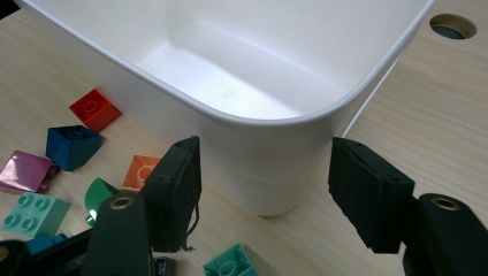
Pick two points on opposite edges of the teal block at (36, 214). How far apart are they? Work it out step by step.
Actual span ≈ 3.1 cm
Endpoints: (31, 236), (41, 195)
Span in pixels = √((41 - 31)² + (236 - 195)²) = 42 px
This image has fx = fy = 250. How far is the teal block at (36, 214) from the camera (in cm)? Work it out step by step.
Distance = focal length × actual span / span in pixels = 250 × 3.1 / 42 = 18.5 cm
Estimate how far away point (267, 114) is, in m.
0.248
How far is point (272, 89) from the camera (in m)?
0.264
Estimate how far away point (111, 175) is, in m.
0.232
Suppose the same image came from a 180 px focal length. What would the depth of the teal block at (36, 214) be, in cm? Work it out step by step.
Distance = focal length × actual span / span in pixels = 180 × 3.1 / 42 = 13.3 cm
